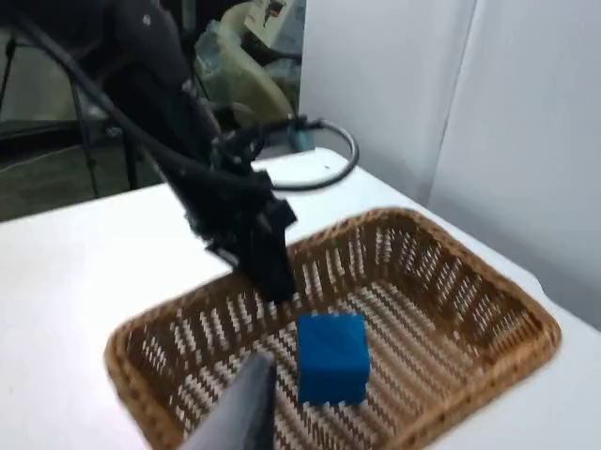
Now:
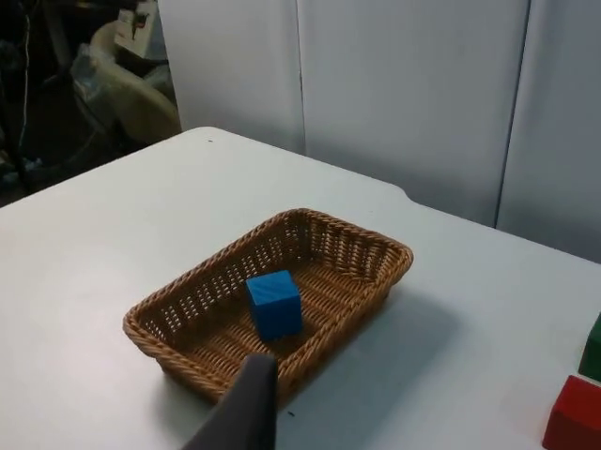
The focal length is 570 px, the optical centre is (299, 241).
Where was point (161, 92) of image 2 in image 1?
[279, 86]
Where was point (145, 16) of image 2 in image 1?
[281, 5]
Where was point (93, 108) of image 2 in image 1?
[207, 87]
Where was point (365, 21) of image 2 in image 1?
[544, 84]
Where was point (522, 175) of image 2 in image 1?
out of view
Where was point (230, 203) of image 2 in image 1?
hidden
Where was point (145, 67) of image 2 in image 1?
[268, 56]
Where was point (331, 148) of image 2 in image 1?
[459, 207]
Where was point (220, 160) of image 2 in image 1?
[335, 194]
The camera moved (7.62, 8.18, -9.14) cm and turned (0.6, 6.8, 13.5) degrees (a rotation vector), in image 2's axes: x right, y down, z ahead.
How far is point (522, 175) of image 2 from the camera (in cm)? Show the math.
In image 1: out of view, so can't triangulate
Depth by eye ≈ 84.0 cm
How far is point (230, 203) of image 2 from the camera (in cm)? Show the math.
In image 1: hidden, so can't triangulate
Depth by eye ≈ 92.6 cm
